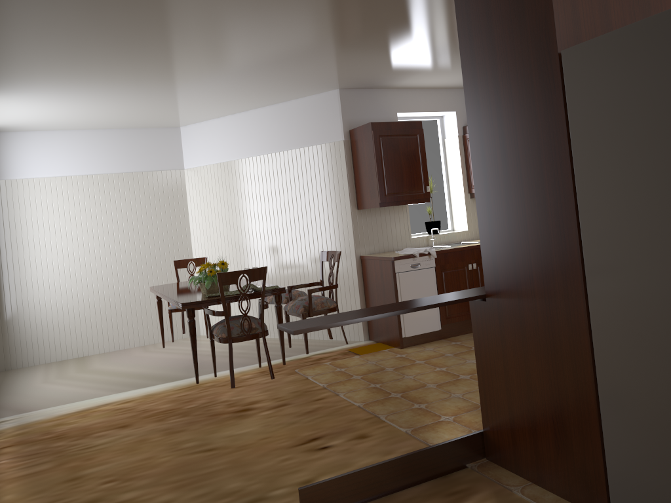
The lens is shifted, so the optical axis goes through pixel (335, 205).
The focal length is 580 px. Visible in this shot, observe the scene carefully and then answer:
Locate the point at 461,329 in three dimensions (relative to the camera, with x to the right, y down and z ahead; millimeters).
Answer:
(1170, 1156, 5371)

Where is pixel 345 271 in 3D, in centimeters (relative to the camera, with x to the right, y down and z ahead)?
(10, 65, 565)

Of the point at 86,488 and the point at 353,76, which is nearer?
the point at 86,488

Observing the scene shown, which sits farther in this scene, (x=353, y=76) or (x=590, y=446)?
(x=353, y=76)

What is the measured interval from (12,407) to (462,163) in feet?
15.4

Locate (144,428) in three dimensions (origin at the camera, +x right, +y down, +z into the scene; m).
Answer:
(-1.22, 1.43, 3.71)

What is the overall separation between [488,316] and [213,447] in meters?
1.75

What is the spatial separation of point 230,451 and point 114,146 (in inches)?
169

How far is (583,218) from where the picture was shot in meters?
2.12

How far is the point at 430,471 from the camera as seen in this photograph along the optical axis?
2632 millimetres

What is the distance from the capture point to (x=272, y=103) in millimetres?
6007

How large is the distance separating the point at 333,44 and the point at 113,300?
13.1 ft

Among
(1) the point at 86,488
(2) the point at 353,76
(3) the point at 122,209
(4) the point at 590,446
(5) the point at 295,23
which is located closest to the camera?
(4) the point at 590,446

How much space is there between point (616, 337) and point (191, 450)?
236 centimetres

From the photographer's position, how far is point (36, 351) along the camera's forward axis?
237 inches

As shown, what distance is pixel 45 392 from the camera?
16.0 feet

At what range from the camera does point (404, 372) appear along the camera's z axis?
171 inches

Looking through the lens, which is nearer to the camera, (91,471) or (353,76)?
(91,471)

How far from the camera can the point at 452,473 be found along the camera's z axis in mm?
2667

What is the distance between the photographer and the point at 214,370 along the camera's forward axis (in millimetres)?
4015

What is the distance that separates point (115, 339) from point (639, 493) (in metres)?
5.59

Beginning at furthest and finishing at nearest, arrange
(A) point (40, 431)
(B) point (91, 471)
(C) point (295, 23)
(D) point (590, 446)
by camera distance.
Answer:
(A) point (40, 431) → (C) point (295, 23) → (B) point (91, 471) → (D) point (590, 446)

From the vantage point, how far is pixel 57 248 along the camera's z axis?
20.3 feet
